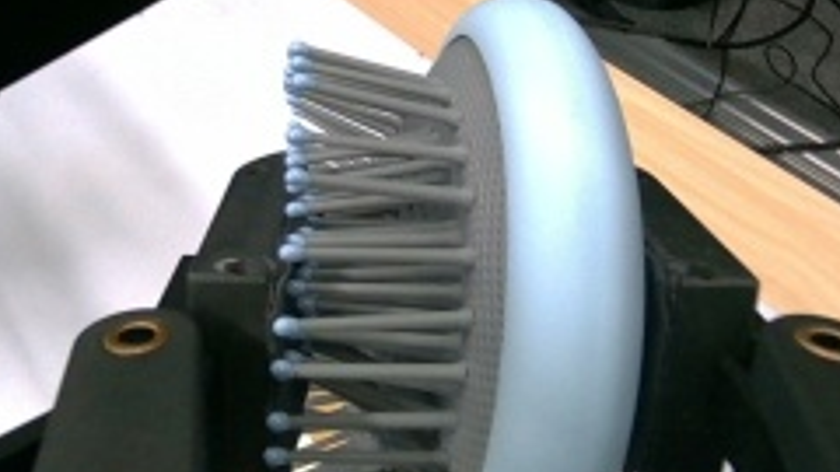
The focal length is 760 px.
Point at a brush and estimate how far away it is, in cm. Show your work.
Position in the image: (460, 316)
Opposite edges: (280, 264), (643, 295)
Span in pixels = √((643 − 280)² + (295 − 264)²) = 364 px
Physical span ≈ 3.6 cm
Distance = focal length × physical span ÷ span in pixels = 760 × 3.6 ÷ 364 = 7.5 cm
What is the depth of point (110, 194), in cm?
49.2
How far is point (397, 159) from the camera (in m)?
0.088
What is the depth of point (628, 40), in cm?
149.3
